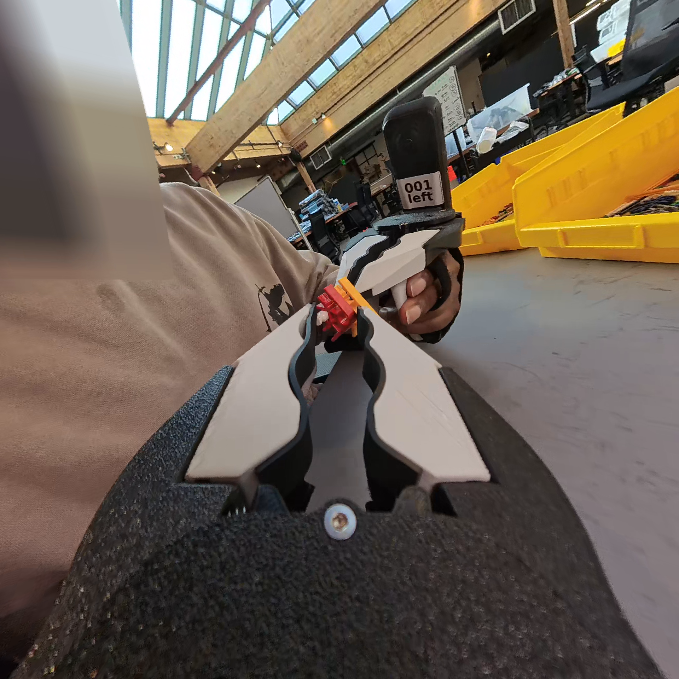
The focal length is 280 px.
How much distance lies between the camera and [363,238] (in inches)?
9.97

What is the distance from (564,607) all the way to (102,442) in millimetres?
242

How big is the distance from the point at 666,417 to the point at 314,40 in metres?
5.966

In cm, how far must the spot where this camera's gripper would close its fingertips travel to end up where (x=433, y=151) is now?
17.5

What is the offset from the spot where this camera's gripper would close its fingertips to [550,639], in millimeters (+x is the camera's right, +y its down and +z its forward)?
(29, 56, -113)

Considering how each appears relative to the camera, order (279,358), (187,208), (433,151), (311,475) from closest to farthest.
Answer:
(279,358) < (433,151) < (311,475) < (187,208)

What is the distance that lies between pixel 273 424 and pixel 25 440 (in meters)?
0.197

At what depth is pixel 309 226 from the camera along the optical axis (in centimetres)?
377.2

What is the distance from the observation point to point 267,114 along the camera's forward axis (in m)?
4.872

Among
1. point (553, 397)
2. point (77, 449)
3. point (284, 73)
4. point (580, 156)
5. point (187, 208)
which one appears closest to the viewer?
point (77, 449)

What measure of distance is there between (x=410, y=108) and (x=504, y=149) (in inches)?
100.51

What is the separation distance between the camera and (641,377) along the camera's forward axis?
7.40 inches

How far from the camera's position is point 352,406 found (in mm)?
321

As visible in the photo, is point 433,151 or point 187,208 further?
point 187,208

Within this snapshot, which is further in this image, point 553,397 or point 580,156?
point 580,156

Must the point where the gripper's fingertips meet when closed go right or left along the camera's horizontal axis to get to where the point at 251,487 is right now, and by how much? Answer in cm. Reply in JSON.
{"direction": "left", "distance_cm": 1.9}

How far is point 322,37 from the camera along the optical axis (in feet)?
13.499

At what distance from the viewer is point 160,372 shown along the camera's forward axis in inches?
8.72

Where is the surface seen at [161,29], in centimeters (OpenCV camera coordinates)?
(-269.1, -469.4, 431.4)

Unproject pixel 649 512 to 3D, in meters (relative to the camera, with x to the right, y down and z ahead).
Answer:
(0.146, 0.082, 0.134)

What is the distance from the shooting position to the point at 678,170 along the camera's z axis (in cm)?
38.0

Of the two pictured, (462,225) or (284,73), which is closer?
(462,225)

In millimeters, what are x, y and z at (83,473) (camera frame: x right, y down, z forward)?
(-162, 85, 181)

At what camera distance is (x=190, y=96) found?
15.750ft

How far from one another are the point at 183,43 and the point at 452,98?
5404 millimetres

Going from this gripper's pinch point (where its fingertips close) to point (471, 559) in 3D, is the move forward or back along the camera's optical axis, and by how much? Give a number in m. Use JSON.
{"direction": "back", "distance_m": 0.105}

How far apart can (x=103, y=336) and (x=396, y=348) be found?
215 millimetres
